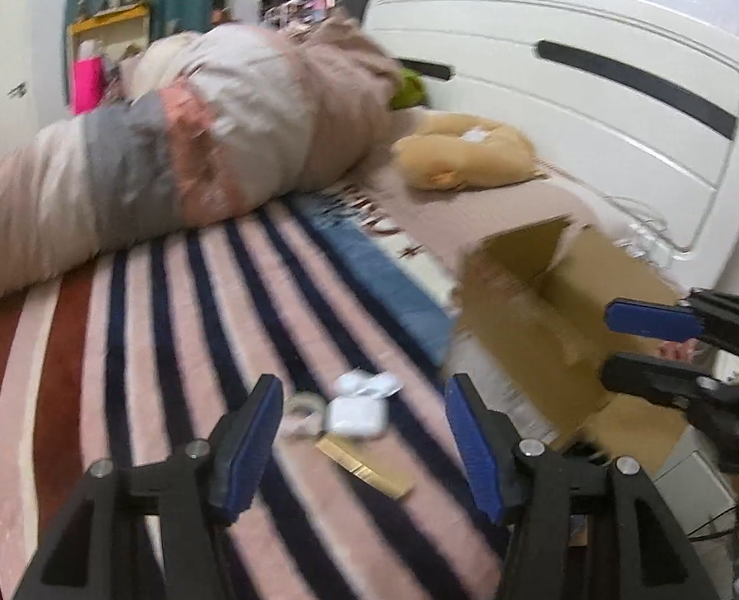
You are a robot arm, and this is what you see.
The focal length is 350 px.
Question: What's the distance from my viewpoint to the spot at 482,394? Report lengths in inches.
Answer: 11.8 in.

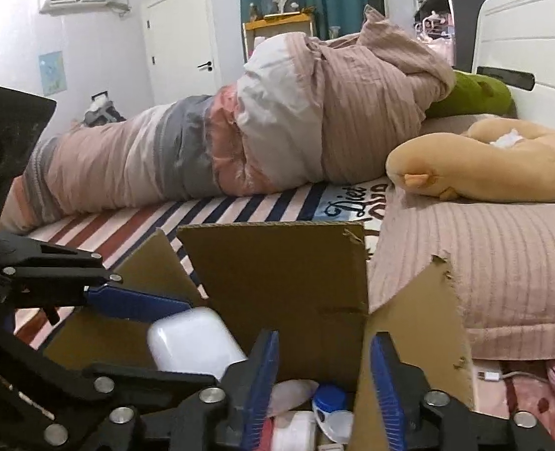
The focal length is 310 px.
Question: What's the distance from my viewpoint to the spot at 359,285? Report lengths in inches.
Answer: 7.1 in.

